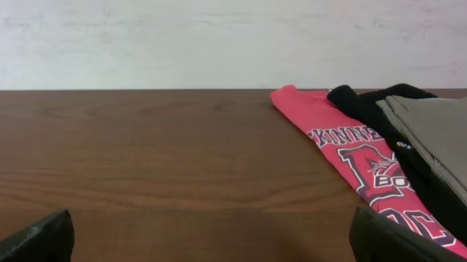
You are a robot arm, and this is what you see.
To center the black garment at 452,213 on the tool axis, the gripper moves 254 mm right and 132 mm down.
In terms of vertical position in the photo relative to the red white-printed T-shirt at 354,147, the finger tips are further down.
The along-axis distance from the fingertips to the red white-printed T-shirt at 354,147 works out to 289 mm.
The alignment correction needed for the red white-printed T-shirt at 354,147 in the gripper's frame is 208 mm right and 123 mm down.
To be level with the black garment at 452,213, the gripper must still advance 160 mm.
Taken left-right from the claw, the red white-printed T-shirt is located 208 mm right.
